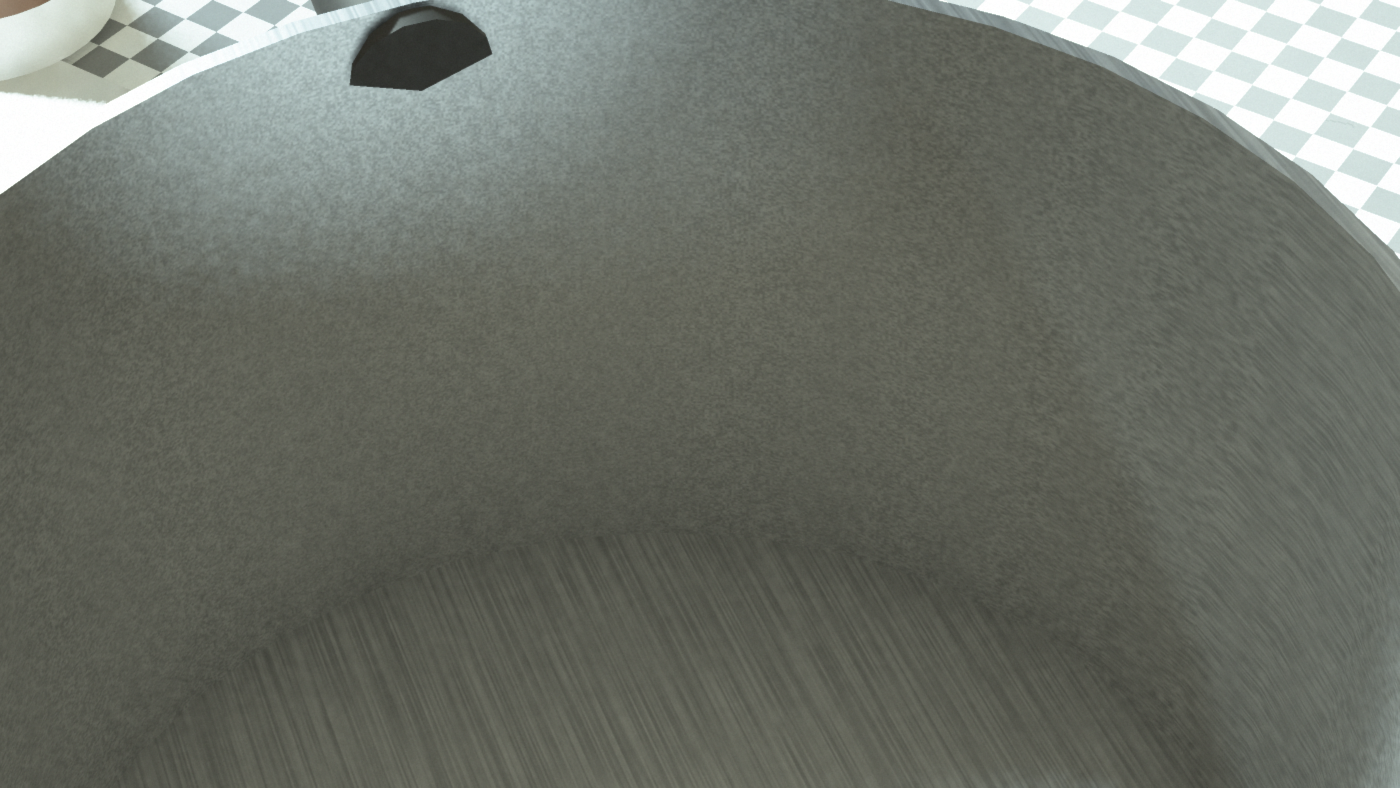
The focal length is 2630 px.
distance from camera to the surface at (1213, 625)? Its depth is about 39.4 centimeters.
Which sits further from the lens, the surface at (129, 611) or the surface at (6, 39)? Looks like the surface at (6, 39).
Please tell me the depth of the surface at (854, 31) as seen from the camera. 37.8 centimeters.
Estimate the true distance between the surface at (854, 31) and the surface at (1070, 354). Best guess: 5.9 centimeters.
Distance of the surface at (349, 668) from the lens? Its depth is about 42.7 centimeters.
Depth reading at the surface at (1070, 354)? The surface at (1070, 354) sits about 39.4 centimeters away.
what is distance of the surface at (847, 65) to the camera It's roughly 38.2 centimeters from the lens.
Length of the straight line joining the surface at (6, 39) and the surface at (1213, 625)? Looks like 28.7 centimeters.
